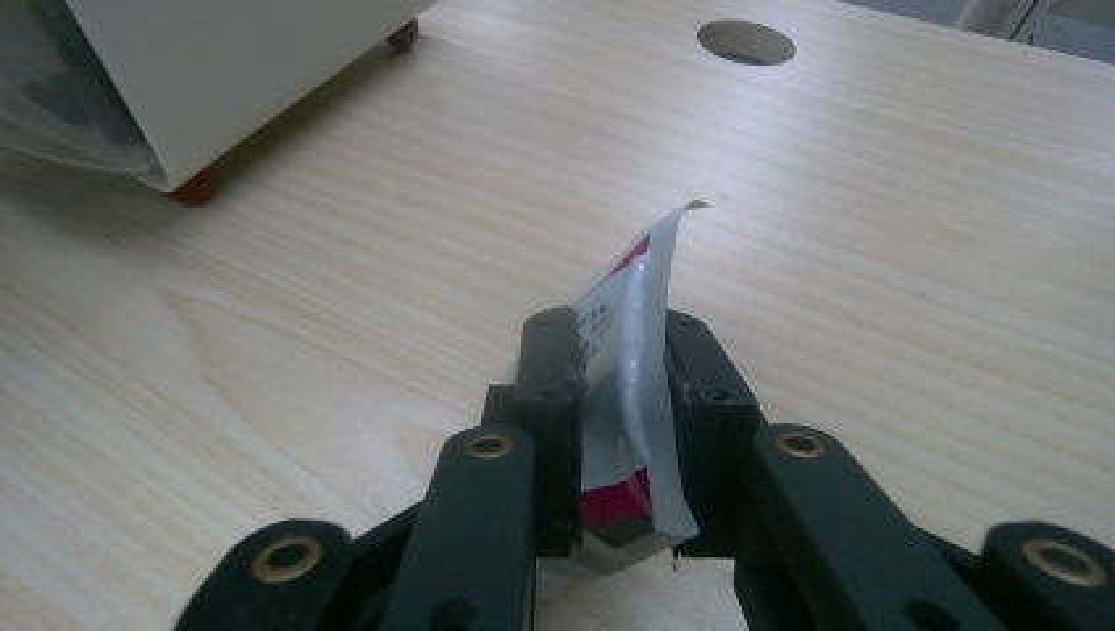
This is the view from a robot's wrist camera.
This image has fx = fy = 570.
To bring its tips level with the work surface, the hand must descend 0.04 m.
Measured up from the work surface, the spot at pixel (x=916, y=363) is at 0.00 m.
